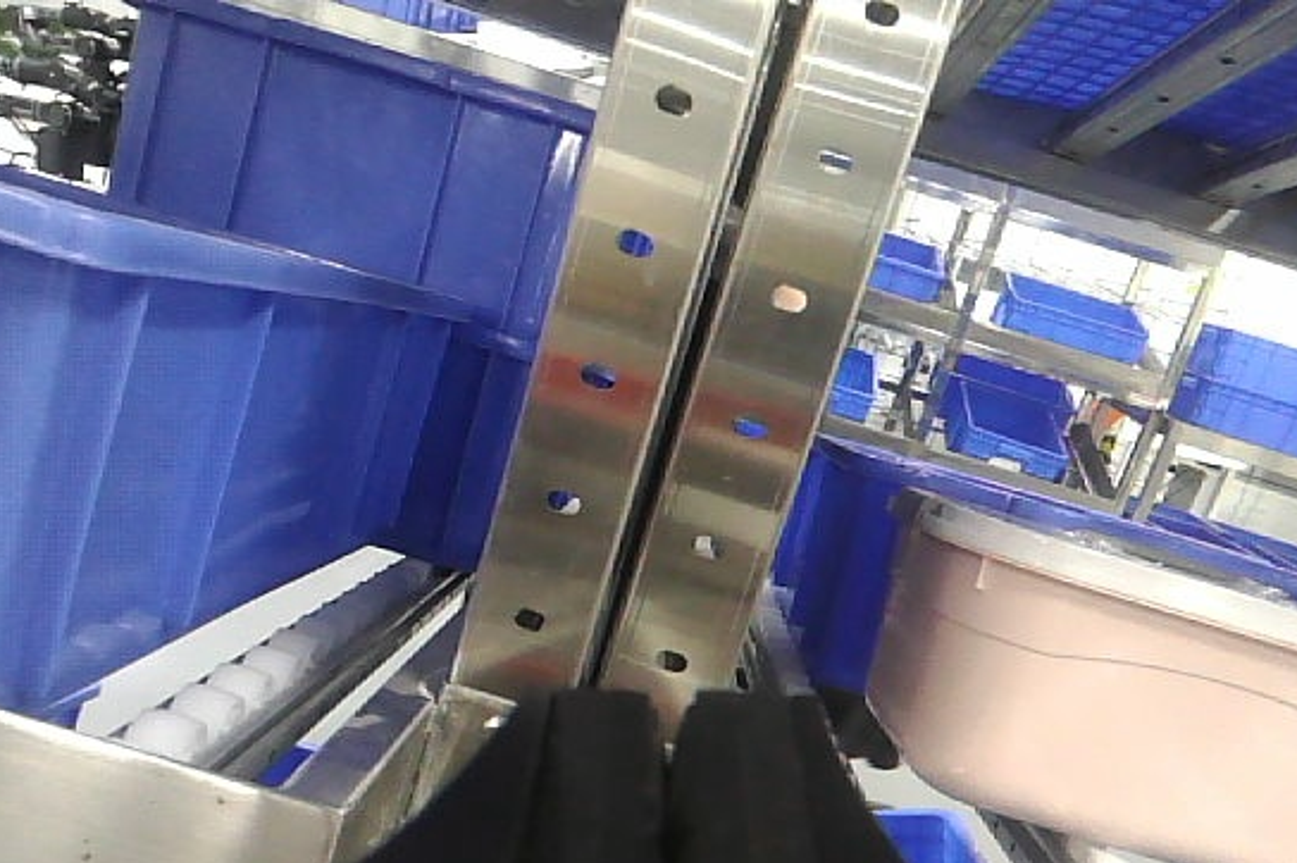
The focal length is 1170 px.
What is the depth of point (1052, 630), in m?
0.544
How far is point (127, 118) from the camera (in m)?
0.864
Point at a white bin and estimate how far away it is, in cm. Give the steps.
Location: (1262, 756)
Edge pixels: (1113, 843), (1194, 576)
Span in pixels = √((1194 - 1113)² + (843 - 576)²) = 279 px
True span ≈ 14.2 cm
Depth = focal length × true span / span in pixels = 1170 × 14.2 / 279 = 59.5 cm
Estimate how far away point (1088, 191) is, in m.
1.010
